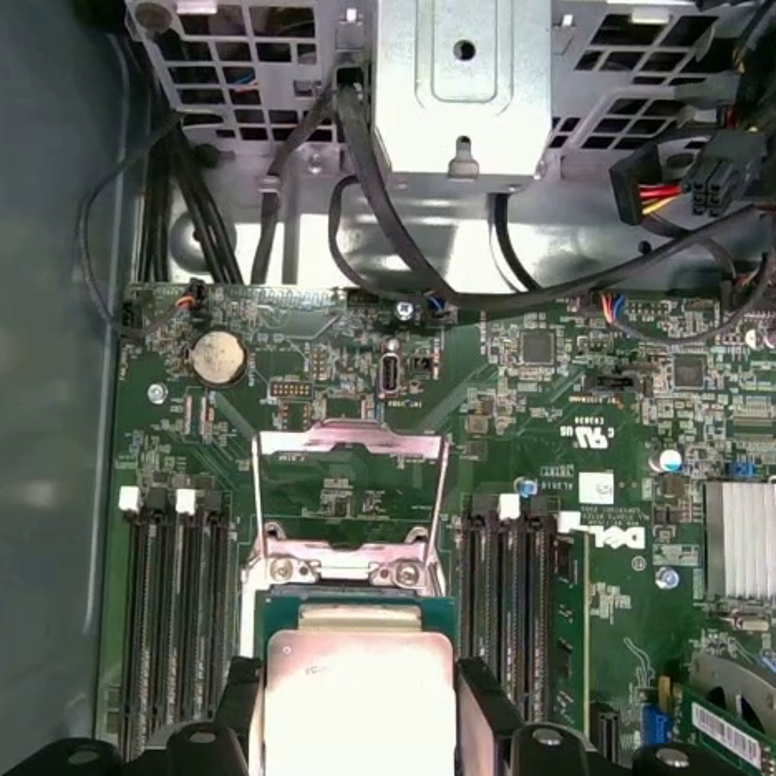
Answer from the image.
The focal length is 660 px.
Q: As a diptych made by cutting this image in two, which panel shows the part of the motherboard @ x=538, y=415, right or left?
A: Right
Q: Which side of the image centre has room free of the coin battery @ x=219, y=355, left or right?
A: Right
